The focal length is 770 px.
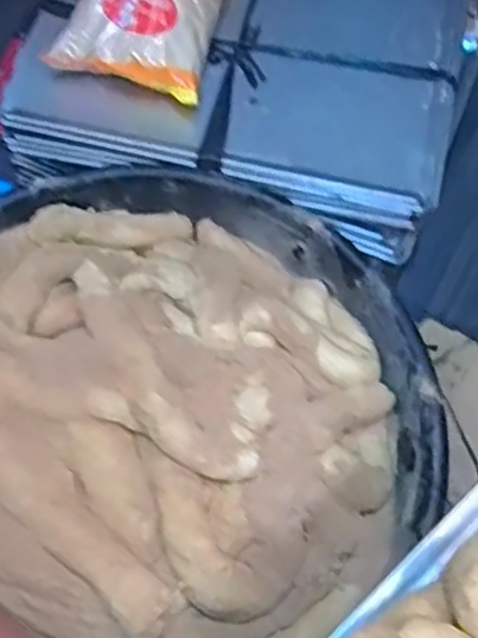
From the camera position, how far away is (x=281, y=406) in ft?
2.22

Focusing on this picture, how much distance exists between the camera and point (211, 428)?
0.66m

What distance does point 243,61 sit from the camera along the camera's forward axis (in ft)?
2.82

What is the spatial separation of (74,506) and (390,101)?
534mm

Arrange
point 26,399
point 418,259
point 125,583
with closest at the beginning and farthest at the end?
point 125,583, point 26,399, point 418,259

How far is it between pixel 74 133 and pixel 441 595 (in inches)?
23.91

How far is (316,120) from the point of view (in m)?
0.83

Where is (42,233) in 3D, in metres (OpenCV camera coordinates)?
(-0.201, -0.086, 0.793)

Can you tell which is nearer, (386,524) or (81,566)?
(81,566)

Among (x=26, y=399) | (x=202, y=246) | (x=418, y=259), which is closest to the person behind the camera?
(x=26, y=399)

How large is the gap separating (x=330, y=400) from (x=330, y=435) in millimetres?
33

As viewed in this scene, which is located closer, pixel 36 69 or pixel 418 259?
pixel 36 69

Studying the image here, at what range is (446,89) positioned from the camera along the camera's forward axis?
84.0 centimetres

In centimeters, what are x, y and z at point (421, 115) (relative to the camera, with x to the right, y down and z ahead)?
(19.2, -21.2, 83.0)

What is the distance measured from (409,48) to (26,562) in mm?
666

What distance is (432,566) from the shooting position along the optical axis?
0.48m

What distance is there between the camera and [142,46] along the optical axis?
80.9 cm

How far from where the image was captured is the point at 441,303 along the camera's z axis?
3.083 ft

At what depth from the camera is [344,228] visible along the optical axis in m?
0.84

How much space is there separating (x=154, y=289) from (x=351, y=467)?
259 millimetres

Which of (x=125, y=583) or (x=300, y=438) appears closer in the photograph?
(x=125, y=583)

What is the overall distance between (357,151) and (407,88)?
0.10 meters

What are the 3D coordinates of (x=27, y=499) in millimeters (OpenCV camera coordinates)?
(-169, 144, 601)
